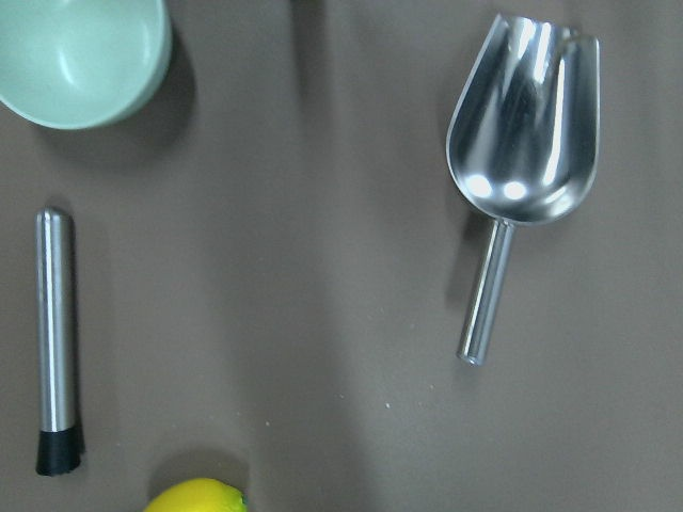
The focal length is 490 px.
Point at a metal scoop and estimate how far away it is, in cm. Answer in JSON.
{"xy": [523, 132], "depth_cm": 33.6}
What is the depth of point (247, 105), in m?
0.371
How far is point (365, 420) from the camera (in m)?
0.388
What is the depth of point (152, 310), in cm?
39.3
